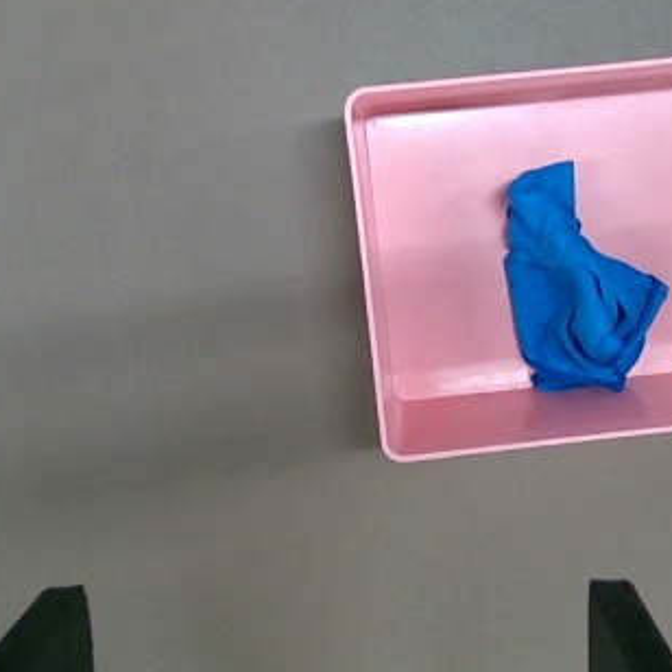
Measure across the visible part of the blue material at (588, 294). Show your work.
True size ≈ 16.2 cm
Edges: (564, 161), (605, 385)
Size in pixels = √((605 - 564)² + (385 - 161)²) = 228 px
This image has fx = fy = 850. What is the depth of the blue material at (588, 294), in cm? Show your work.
Depth = focal length × true size / size in pixels = 850 × 16.2 / 228 = 60.4 cm
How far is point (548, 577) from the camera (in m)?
0.67
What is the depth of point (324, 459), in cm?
64.6
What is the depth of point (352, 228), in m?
0.62
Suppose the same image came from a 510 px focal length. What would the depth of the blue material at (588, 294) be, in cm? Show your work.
Depth = focal length × true size / size in pixels = 510 × 16.2 / 228 = 36.2 cm
